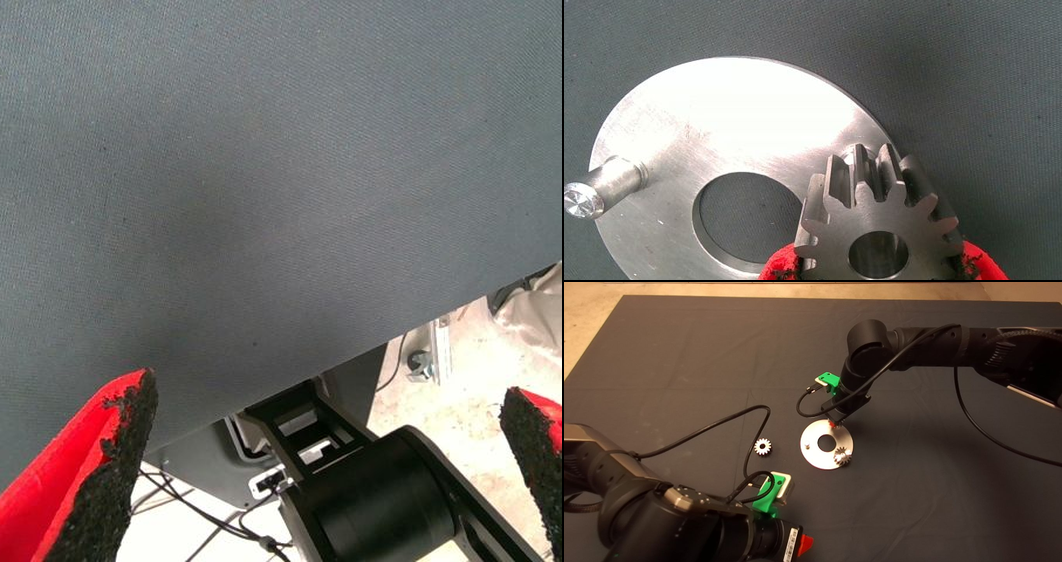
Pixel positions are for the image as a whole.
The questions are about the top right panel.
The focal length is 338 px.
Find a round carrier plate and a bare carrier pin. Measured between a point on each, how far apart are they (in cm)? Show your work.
Round carrier plate: pixel (729, 164), depth ≈ 12.9 cm
Bare carrier pin: pixel (603, 188), depth ≈ 11.3 cm
Difference in the image plane ≈ 3.8 cm
Depth difference = 12.9 − 11.3 = 1.6 cm
Distance = √(difference in the image plane² + depth difference²) = √(3.8² + 1.6²) = 4.1 cm
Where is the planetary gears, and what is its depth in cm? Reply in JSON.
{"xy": [878, 248], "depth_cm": 9.0}
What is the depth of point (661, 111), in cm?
12.2
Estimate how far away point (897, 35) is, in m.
0.117
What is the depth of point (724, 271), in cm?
15.0
